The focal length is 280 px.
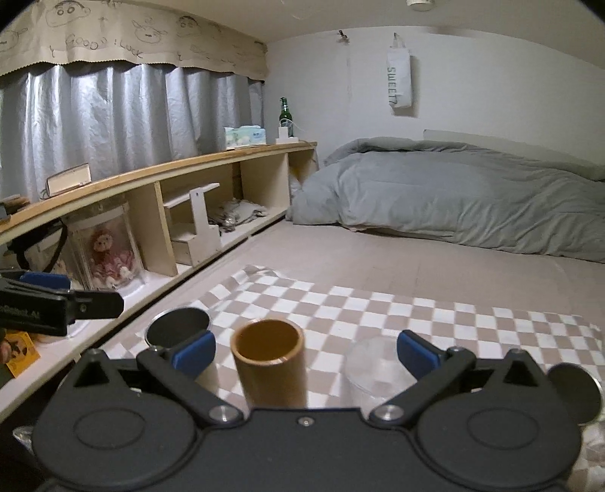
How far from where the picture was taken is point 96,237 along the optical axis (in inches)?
22.16

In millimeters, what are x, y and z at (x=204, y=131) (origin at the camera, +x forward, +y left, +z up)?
(1093, 463, 582)

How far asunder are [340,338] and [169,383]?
0.380 m

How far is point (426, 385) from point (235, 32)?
5.188 feet

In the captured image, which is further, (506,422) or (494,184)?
(494,184)

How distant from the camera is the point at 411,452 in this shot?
0.042 metres

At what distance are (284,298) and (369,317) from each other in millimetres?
165

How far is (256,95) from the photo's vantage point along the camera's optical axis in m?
1.358

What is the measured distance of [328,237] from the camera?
1.013 metres

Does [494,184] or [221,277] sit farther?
[494,184]

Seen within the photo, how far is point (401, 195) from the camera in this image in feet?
3.287

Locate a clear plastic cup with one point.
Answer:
[376, 373]

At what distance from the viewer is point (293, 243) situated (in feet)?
3.134

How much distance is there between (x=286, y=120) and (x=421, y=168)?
0.751 metres

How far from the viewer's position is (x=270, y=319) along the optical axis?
28.2cm

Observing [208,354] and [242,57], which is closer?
[208,354]

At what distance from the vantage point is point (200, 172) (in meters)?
1.005

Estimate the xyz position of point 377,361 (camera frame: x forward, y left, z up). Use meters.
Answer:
(0.228, -0.060, -0.086)
